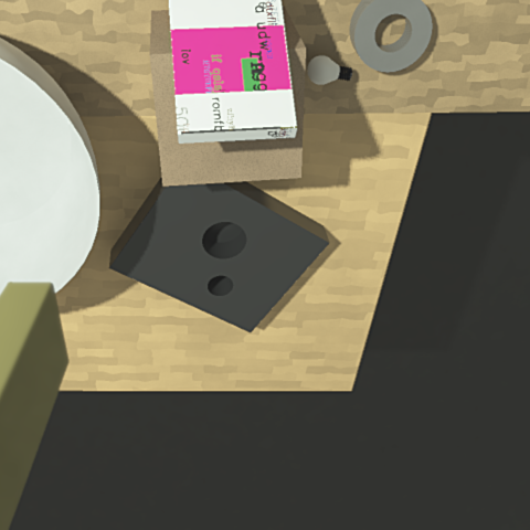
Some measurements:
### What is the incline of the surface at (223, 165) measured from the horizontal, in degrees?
~0°

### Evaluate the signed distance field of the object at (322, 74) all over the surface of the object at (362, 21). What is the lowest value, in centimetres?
~1 cm

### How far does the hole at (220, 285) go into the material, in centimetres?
~3 cm

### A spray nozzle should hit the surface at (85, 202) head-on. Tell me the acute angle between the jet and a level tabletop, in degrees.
~17°

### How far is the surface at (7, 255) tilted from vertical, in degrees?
~21°

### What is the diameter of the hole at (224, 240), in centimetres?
~4 cm

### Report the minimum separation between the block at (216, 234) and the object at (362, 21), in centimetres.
~16 cm

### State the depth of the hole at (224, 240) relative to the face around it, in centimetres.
~3 cm

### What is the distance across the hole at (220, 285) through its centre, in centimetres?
~3 cm

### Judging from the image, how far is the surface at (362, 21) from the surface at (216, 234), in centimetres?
~25 cm

